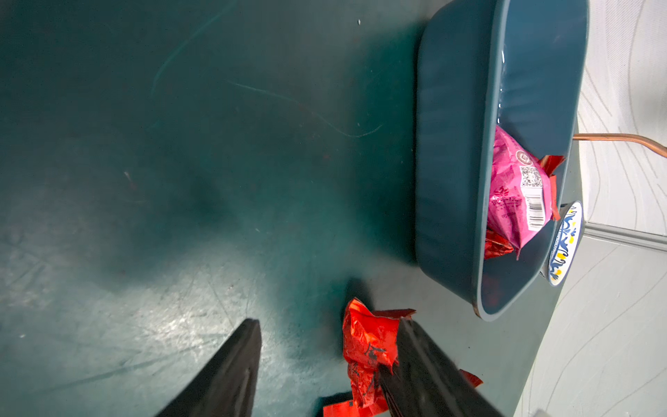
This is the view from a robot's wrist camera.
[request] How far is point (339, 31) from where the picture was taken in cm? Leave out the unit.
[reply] 14.1
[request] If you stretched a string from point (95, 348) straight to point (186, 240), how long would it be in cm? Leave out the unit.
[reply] 5.6
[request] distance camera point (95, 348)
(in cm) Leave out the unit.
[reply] 10.3
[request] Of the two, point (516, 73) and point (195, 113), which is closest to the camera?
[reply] point (195, 113)
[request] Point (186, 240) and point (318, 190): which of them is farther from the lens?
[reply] point (318, 190)
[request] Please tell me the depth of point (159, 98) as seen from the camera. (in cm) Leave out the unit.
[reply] 10.1
